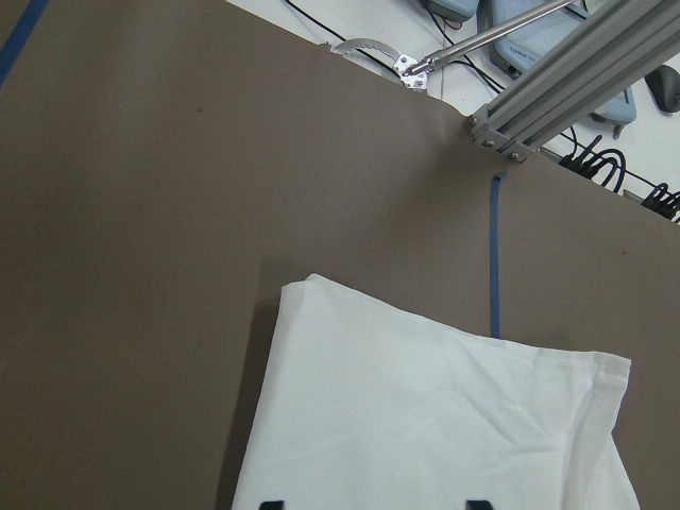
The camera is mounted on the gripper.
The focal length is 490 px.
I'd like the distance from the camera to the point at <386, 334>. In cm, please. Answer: Approximately 36.5 centimeters.
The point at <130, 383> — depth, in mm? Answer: Maybe 279 millimeters.
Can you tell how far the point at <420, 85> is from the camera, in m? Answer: Around 0.631 meters.
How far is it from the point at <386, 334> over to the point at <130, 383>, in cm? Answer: approx 17.5 centimeters
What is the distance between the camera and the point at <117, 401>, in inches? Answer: I'd say 10.7 inches.
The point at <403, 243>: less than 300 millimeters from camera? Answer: no
